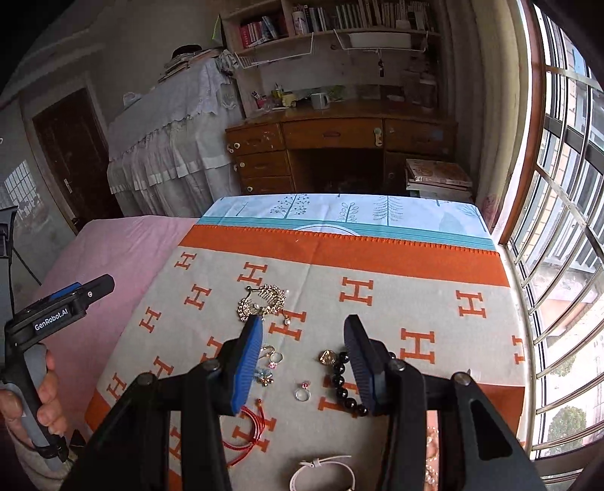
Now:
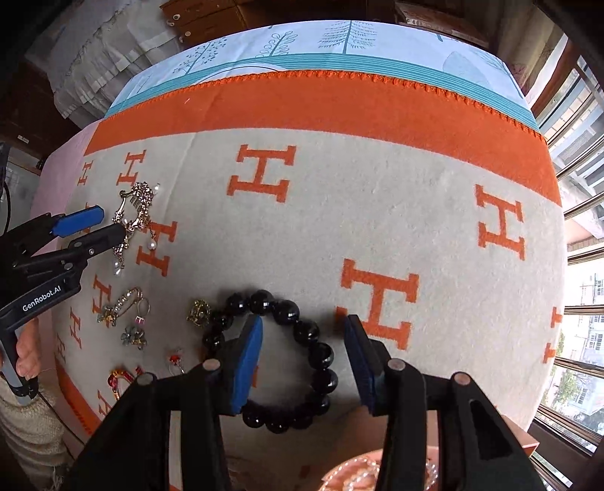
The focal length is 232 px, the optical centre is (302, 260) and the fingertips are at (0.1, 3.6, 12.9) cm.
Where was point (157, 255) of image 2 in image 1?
[290, 328]
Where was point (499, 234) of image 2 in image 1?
[470, 309]
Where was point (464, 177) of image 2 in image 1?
[449, 287]
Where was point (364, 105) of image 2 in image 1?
[402, 259]
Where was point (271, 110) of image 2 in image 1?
[356, 259]
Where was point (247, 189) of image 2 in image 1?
[351, 299]
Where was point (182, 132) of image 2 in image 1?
[297, 261]
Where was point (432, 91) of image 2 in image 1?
[433, 246]
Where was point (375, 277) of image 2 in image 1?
[415, 334]
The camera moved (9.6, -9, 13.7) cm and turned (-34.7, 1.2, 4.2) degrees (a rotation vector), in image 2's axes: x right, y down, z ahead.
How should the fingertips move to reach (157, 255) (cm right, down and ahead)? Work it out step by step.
In image 1: (290, 328)
Lens distortion: too large to triangulate
Depth ≈ 16.3 cm
Right of the camera ≈ -11.9 cm
Down from the camera ≈ -0.4 cm
Offset = (right, down, depth) − fingertips = (-11.9, -0.4, 16.3) − (0.1, 3.6, 12.9) = (-12.0, -4.0, 3.4) cm
Between the fingers? no
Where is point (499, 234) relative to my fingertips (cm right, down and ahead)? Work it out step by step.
In image 1: (470, 309)
Lens distortion: too large to triangulate
Depth ≈ 11.3 cm
Right of the camera ≈ 13.3 cm
Down from the camera ≈ -1.7 cm
Offset = (right, down, depth) − fingertips = (13.3, -1.7, 11.3) − (0.1, 3.6, 12.9) = (13.2, -5.3, -1.6) cm
Between the fingers? no
